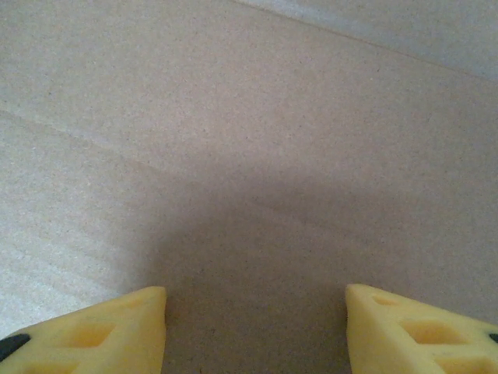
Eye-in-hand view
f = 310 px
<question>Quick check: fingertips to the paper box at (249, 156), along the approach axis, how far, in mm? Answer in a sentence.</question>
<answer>To be level with the paper box at (249, 156), the gripper must still advance 29 millimetres.</answer>
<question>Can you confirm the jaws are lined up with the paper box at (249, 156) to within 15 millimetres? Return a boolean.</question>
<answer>False</answer>
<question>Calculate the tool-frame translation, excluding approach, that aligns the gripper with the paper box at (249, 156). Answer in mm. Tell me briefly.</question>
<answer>Move the gripper 2 millimetres left and 37 millimetres up.</answer>
